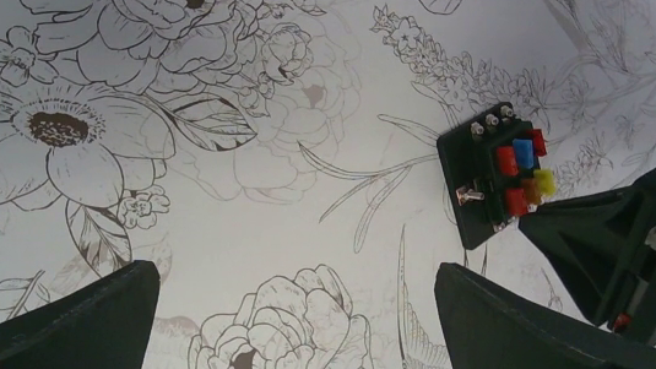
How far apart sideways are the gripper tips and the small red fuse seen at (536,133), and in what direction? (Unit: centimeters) I'd say 16.5 cm right.
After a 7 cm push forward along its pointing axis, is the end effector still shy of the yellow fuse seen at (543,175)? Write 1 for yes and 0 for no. 1
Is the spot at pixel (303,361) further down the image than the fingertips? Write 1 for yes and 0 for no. 1.
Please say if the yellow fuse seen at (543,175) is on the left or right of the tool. right
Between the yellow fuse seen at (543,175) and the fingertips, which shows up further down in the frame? The fingertips are further down in the frame.
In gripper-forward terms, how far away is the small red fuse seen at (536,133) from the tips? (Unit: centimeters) Close to 16.5 cm.
